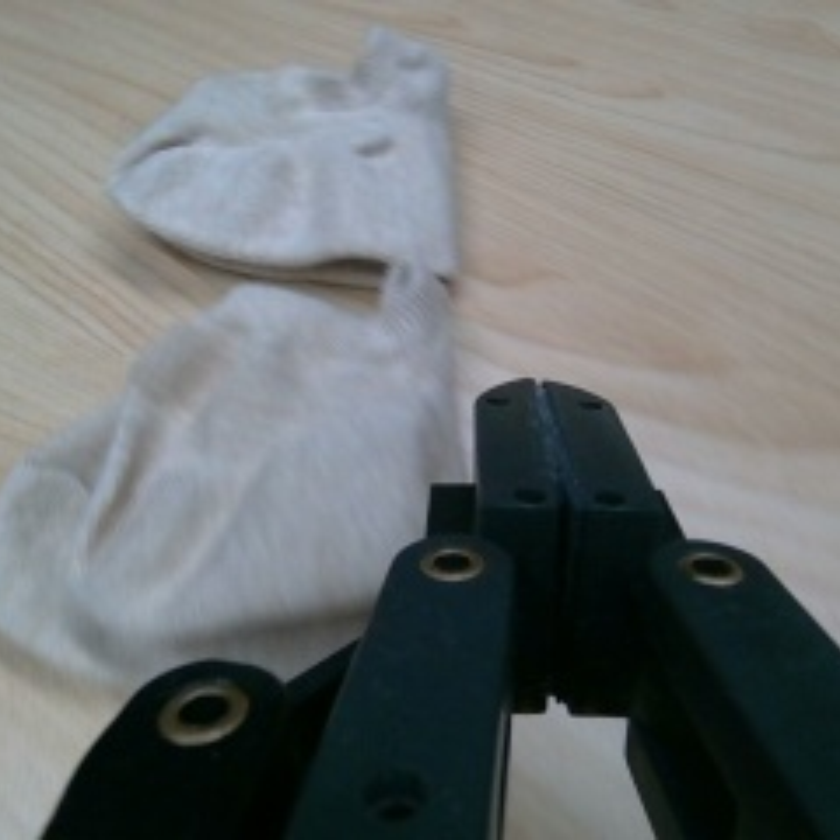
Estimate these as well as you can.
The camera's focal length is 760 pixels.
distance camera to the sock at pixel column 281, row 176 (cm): 19.3
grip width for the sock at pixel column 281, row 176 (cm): 8.5
